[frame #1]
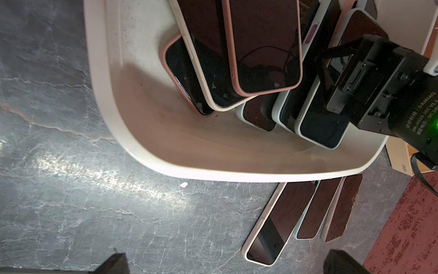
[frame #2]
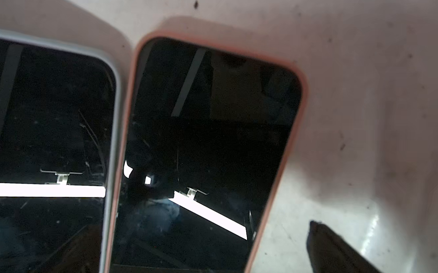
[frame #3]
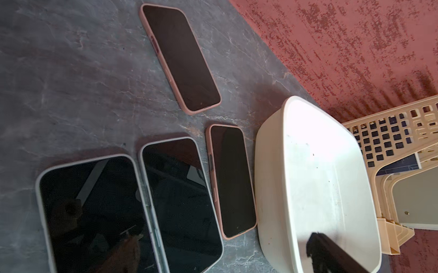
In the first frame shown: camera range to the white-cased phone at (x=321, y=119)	24.6 centimeters
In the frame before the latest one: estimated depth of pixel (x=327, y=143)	11.1 centimeters
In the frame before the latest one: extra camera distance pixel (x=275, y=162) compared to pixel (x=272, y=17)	2.2 centimeters
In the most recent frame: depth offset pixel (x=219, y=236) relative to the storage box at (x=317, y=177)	-20.9 centimeters
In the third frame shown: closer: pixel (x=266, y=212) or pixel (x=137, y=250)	pixel (x=137, y=250)
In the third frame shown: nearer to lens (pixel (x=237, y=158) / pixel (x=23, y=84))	pixel (x=23, y=84)
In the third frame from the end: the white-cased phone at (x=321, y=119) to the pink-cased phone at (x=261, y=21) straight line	13.0 centimeters
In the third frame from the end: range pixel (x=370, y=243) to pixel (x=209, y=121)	68.2 centimeters
